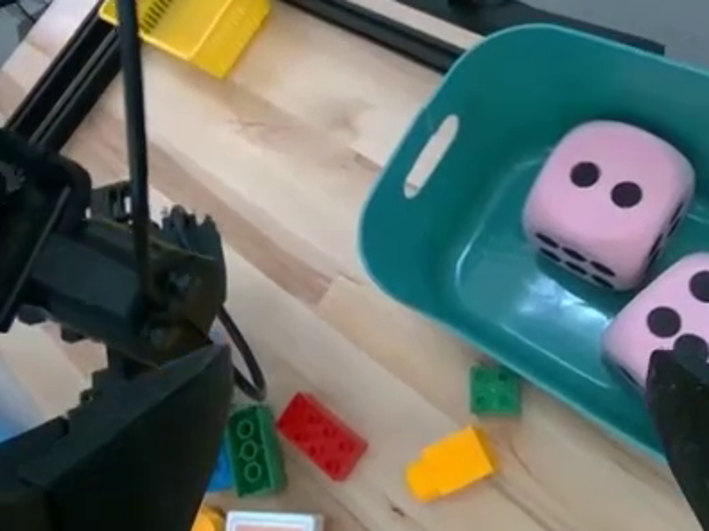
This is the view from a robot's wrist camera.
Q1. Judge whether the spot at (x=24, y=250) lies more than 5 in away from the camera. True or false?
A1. True

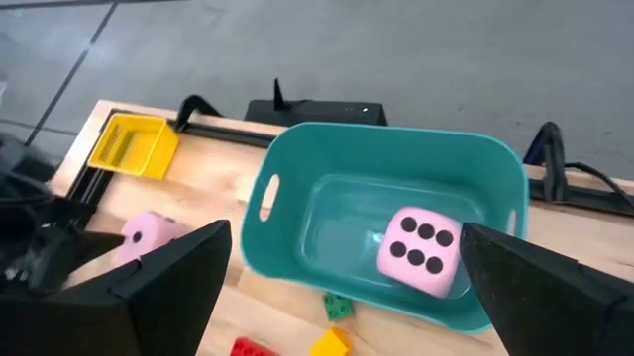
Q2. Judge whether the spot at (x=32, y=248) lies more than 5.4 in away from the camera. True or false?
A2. True

